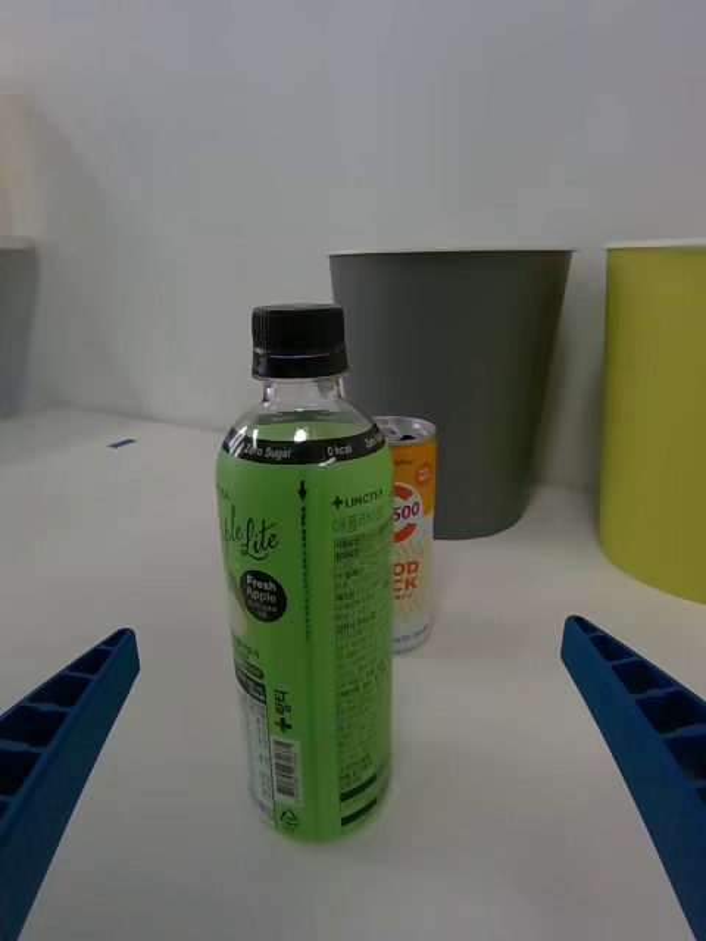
The green plastic bottle width? About 5.8 cm
What's the camera depth reading for the gray bin @ x=450, y=383? About 42.7 cm
Now find how far the green plastic bottle @ x=308, y=588 is from the orange-and-white can @ x=405, y=530. About 13.5 cm
